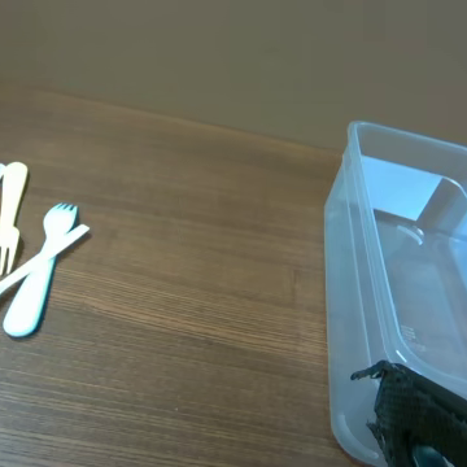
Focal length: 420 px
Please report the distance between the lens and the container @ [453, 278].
40cm.
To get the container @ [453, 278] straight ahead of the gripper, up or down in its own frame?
Down.
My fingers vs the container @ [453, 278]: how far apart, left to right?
Right 27cm.
